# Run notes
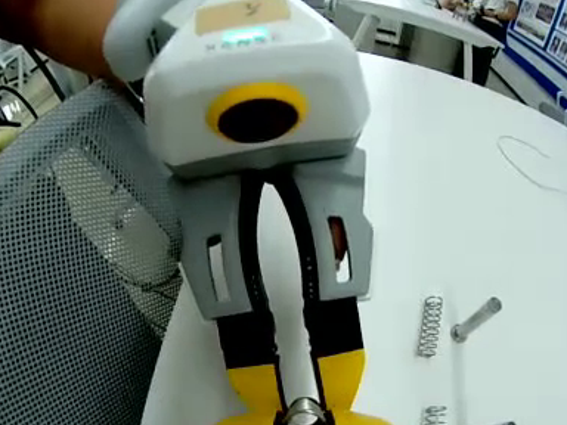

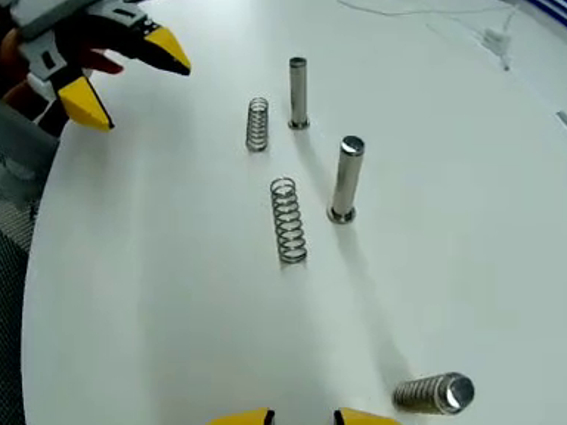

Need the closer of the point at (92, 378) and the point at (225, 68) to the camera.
The nearer one is the point at (92, 378).
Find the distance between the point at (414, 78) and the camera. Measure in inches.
Around 11.3 inches.
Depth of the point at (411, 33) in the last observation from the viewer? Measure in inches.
It's 14.6 inches away.
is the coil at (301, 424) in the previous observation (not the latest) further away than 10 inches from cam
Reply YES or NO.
NO
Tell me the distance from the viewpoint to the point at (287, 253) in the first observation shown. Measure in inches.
Close to 10.6 inches.
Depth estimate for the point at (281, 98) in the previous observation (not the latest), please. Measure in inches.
It's 3.0 inches away.
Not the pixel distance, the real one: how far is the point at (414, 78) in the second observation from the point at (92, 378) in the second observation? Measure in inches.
About 14.6 inches.
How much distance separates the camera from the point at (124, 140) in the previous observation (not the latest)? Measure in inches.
The depth is 8.9 inches.
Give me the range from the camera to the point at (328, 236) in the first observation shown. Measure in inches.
The depth is 4.8 inches.
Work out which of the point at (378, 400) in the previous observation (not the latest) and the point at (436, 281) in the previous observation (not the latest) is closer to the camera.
The point at (378, 400) in the previous observation (not the latest), I think.
